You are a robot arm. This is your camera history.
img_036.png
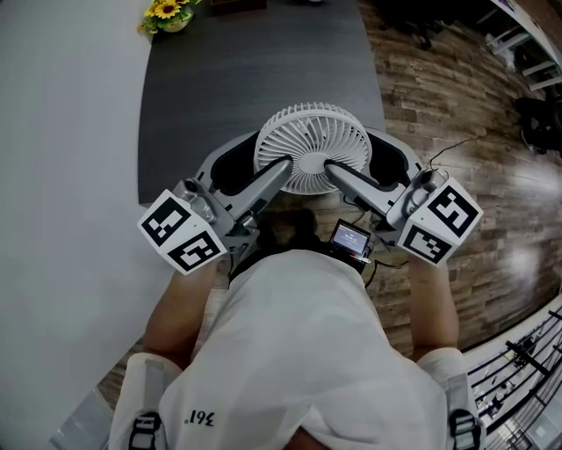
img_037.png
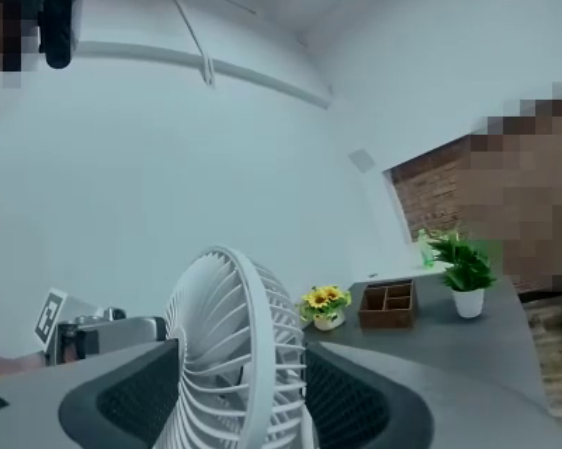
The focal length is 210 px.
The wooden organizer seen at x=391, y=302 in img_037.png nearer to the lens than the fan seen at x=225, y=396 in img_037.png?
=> no
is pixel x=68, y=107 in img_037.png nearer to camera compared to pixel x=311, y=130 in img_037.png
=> yes
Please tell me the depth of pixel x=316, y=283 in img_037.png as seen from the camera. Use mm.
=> 1092
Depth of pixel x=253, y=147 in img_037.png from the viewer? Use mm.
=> 1046
